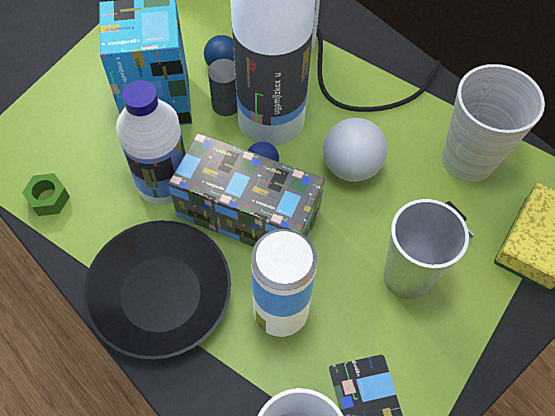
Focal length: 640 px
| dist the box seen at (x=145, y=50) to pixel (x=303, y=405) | 35.9 centimeters |
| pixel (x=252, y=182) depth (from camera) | 60.9 centimeters |
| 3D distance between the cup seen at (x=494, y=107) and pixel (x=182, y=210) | 33.9 centimeters |
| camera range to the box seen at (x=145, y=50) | 61.2 centimeters |
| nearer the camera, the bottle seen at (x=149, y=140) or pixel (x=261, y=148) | the bottle seen at (x=149, y=140) |
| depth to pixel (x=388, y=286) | 63.2 centimeters |
